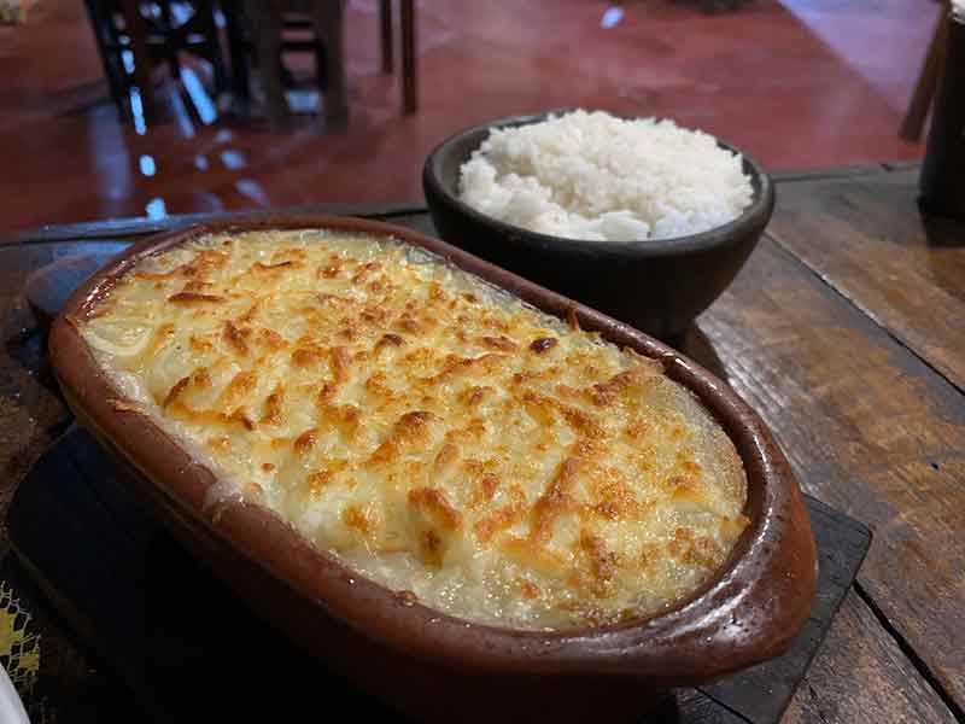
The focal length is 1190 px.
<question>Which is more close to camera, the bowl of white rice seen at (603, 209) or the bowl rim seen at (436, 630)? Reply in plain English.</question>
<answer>In the depth comparison of the bowl of white rice seen at (603, 209) and the bowl rim seen at (436, 630), the closer one is the bowl rim.</answer>
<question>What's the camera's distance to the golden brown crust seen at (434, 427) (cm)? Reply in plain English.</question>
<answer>The distance from the camera to the golden brown crust seen at (434, 427) is 34.2 cm.</answer>
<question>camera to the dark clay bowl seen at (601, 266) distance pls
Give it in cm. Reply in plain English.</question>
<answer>In this image, the depth of the dark clay bowl seen at (601, 266) is roughly 44.1 cm.</answer>
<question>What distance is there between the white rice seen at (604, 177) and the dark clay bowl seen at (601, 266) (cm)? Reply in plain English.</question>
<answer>Between the white rice seen at (604, 177) and the dark clay bowl seen at (601, 266), the distance is 7.1 cm.</answer>
